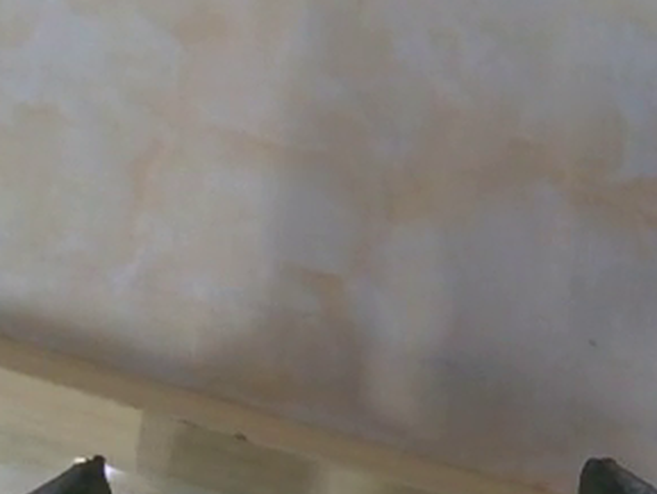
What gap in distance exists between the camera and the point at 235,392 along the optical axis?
0.563ft

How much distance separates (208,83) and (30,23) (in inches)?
1.28

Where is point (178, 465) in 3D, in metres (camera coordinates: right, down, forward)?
(-0.027, 0.039, 0.175)

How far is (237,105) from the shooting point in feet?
0.547

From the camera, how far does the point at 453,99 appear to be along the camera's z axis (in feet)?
0.525

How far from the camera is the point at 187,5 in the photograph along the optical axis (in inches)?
6.57

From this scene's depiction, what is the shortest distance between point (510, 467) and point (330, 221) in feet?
0.169

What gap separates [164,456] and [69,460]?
1.9 cm

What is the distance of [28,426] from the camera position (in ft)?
0.590

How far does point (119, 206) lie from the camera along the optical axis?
0.566 ft

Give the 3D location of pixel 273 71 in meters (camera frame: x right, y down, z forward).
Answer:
(-0.009, -0.028, 0.165)

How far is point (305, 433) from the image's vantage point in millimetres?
170

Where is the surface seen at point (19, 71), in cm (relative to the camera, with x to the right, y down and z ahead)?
(-5.2, -2.9, 17.3)

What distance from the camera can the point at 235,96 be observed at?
0.167 metres

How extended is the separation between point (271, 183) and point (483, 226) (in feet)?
0.118

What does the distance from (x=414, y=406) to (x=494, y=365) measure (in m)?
0.015

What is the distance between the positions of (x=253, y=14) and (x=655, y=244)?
7.5 cm

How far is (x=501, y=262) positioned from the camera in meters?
0.161
